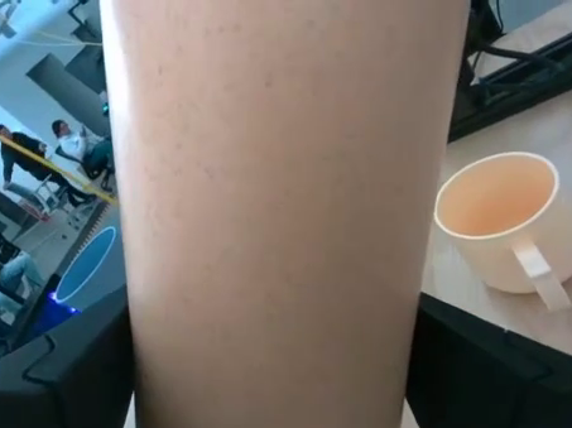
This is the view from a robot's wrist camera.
How far would I have to move to get from the orange mug at x=505, y=215 to the handle at x=549, y=289 in a straight line? Tell me briefly. Answer: About 3.9 inches, straight-line.
For this photo, is the orange mug at x=505, y=215 or the handle at x=549, y=289 closer to the camera? Answer in a sentence. Answer: The handle is the nearer one.
will need to grip the orange mug at x=505, y=215, how wide is it
Tell me briefly. Answer: Something like 3.2 inches.
